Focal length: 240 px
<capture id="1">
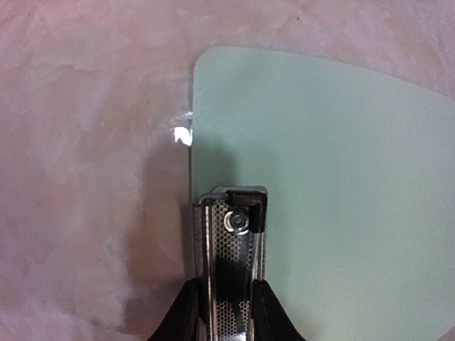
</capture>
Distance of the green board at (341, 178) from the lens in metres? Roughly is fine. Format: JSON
{"value_m": 0.11}
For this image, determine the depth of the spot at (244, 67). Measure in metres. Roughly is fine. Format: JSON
{"value_m": 0.10}
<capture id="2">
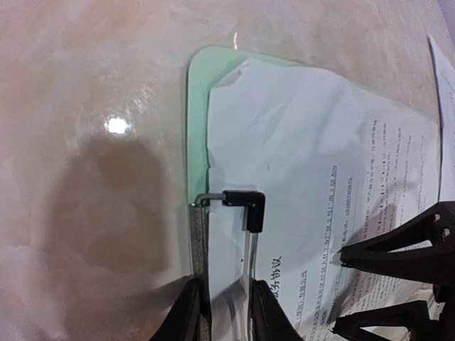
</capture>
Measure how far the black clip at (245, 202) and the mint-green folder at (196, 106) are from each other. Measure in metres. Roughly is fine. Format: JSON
{"value_m": 0.04}
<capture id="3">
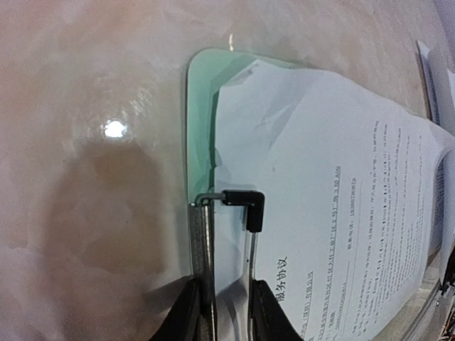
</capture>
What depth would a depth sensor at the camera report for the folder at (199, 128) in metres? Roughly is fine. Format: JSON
{"value_m": 0.10}
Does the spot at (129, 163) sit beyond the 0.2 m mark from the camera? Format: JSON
{"value": false}
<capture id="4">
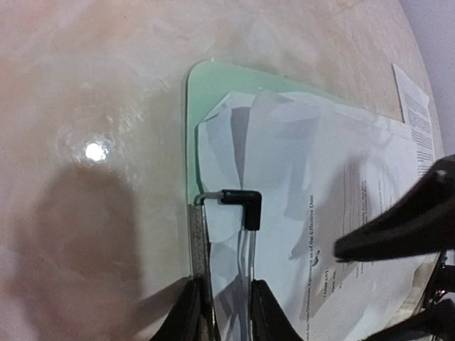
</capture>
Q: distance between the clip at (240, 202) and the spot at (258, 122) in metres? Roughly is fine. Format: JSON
{"value_m": 0.04}
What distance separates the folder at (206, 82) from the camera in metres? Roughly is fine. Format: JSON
{"value_m": 0.11}
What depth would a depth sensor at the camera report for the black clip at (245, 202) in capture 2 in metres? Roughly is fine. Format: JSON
{"value_m": 0.09}
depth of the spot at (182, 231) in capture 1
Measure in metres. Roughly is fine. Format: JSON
{"value_m": 0.09}
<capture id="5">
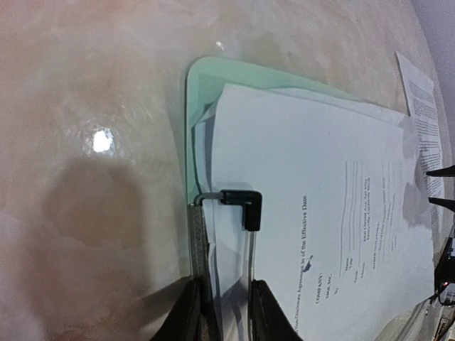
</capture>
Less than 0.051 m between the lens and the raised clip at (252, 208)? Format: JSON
{"value": false}
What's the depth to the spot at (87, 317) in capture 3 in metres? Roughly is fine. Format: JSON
{"value_m": 0.08}
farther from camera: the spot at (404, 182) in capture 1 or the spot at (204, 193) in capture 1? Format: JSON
{"value": "spot at (404, 182) in capture 1"}
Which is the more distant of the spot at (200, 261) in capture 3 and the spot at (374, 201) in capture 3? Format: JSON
{"value": "spot at (374, 201) in capture 3"}
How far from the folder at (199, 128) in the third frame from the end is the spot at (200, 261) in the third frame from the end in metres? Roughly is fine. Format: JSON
{"value_m": 0.05}
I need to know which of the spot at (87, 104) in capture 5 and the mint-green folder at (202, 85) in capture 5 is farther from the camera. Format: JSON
{"value": "mint-green folder at (202, 85) in capture 5"}
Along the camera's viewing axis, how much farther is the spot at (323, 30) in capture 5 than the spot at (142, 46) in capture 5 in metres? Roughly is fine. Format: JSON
{"value_m": 0.07}
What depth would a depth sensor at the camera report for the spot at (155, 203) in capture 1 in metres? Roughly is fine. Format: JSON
{"value_m": 0.09}
